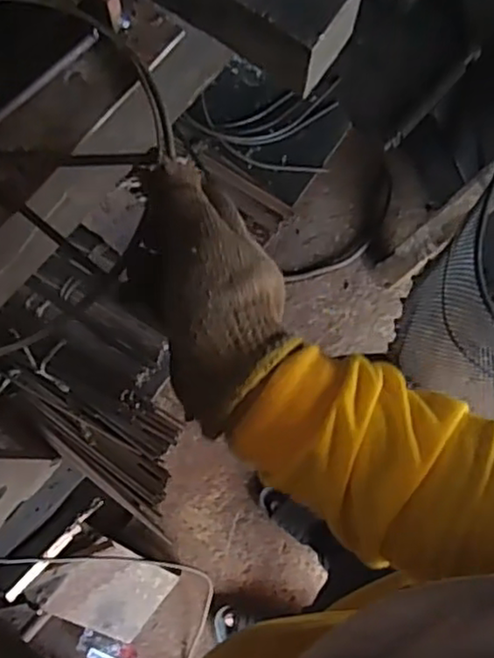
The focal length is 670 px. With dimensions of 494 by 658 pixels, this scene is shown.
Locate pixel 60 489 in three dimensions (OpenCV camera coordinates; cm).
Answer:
(-29.6, 25.7, 102.4)

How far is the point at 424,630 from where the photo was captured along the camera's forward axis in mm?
269

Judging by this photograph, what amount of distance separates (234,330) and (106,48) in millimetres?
199

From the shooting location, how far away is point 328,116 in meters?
1.00

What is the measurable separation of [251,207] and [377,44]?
0.980 ft

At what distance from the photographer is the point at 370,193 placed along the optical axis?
135.0 centimetres

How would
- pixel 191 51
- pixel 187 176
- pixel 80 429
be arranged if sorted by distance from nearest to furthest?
1. pixel 187 176
2. pixel 191 51
3. pixel 80 429

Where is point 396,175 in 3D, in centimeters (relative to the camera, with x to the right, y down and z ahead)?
(29.0, -29.4, 136.3)

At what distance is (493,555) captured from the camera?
30.4cm

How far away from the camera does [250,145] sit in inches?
39.40

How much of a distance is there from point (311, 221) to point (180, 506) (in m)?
0.62

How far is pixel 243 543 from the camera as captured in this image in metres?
1.26

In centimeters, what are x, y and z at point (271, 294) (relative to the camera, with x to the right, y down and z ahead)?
(1.2, -1.7, 35.0)

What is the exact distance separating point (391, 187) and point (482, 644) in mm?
1204

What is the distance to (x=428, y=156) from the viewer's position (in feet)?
4.33

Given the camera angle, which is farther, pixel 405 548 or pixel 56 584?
pixel 56 584

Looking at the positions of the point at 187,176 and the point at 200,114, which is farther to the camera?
the point at 200,114

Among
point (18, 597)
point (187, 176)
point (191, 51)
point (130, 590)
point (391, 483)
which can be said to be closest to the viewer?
point (391, 483)

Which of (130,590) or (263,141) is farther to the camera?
(130,590)

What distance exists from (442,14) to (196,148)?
49.2 centimetres

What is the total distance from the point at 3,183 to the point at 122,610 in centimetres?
92.7

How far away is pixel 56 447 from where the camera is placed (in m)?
0.91

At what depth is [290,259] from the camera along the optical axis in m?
1.35
